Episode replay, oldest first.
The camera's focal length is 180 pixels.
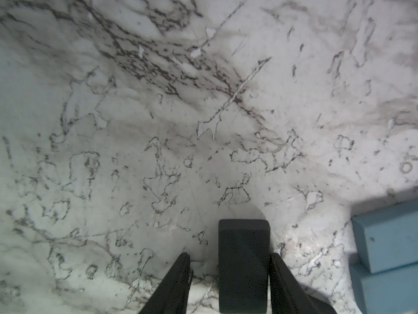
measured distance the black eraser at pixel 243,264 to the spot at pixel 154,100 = 3 inches
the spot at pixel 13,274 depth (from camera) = 4 inches
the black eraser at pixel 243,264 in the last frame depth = 3 inches
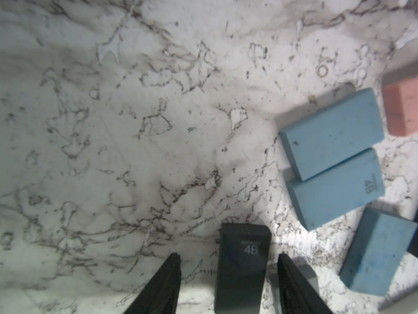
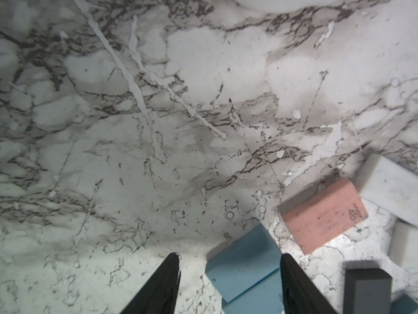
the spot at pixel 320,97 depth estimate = 4 inches
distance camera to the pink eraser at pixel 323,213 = 4 inches
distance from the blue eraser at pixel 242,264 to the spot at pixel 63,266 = 4 inches
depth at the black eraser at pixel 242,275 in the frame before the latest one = 3 inches
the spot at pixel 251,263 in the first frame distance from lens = 3 inches
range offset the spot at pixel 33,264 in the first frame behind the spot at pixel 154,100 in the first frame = 1 inch
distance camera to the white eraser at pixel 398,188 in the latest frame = 4 inches
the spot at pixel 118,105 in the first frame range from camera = 3 inches
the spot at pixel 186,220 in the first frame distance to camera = 4 inches
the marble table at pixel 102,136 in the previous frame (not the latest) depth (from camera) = 3 inches
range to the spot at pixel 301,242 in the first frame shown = 3 inches
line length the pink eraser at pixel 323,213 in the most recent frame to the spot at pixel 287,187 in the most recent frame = 1 inch
